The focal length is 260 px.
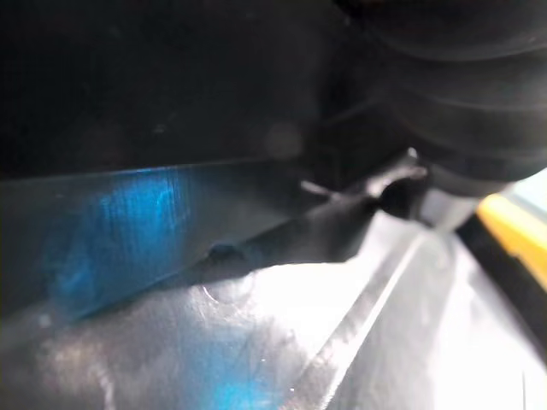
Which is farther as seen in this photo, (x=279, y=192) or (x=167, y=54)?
(x=279, y=192)

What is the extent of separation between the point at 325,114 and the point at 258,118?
0.025 metres

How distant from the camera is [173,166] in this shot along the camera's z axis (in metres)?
0.061

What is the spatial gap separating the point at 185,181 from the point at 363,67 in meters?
0.058

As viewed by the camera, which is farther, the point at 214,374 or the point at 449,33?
the point at 214,374

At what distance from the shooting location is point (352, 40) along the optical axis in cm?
6.7

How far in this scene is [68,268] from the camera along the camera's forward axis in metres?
0.053

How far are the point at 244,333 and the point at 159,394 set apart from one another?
27 millimetres

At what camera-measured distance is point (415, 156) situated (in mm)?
99

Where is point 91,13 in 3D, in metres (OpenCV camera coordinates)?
(-0.034, -0.036, 0.045)

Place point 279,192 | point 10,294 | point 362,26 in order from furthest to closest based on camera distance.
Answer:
point 279,192, point 362,26, point 10,294

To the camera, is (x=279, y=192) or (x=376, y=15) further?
(x=279, y=192)

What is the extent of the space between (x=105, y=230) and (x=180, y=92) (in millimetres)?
37

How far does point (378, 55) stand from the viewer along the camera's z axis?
0.072 metres

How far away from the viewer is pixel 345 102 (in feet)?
0.275

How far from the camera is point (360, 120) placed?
3.61 inches

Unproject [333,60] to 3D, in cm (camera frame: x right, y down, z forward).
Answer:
(1.5, -4.3, 7.2)

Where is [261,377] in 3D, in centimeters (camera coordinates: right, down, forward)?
(-0.6, 5.3, 8.5)

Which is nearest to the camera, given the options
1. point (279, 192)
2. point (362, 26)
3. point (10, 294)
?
point (10, 294)

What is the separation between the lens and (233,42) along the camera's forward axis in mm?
58

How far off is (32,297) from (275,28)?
0.240ft

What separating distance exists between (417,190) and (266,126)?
0.267 ft

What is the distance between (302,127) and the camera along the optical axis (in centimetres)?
8.1
